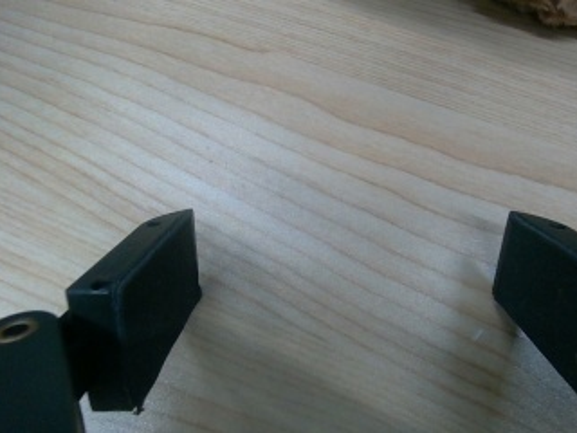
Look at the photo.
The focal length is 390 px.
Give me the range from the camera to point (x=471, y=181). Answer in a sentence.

It's roughly 12 centimeters from the lens.

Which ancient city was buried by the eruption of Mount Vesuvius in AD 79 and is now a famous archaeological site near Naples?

The city was Pompeii.

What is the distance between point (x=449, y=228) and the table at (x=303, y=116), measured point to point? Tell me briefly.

6 centimeters or so.

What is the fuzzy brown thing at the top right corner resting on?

The fuzzy brown thing is resting on a wooden surface.

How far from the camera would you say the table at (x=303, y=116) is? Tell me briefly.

13 centimeters from the camera.

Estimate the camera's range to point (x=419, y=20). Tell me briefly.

Around 15 centimeters.

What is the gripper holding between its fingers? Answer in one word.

Nothing

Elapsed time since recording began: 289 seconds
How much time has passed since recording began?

289 seconds

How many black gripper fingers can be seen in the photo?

Two fingers

